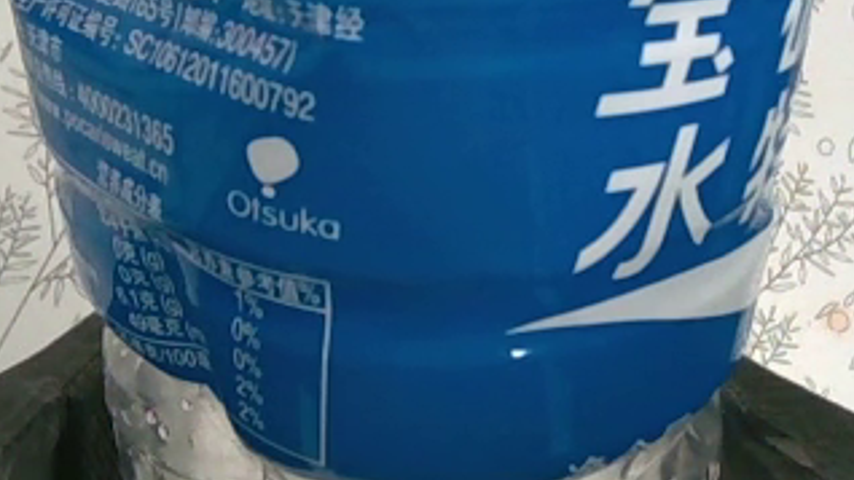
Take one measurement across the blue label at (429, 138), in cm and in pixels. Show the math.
Real size ≈ 5.4 cm
Edge pixels: (40, 110), (771, 164)
Size in pixels = √((771 - 40)² + (164 - 110)²) = 733 px
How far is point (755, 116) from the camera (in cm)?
7.2
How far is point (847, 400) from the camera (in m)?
0.345
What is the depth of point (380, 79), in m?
0.063
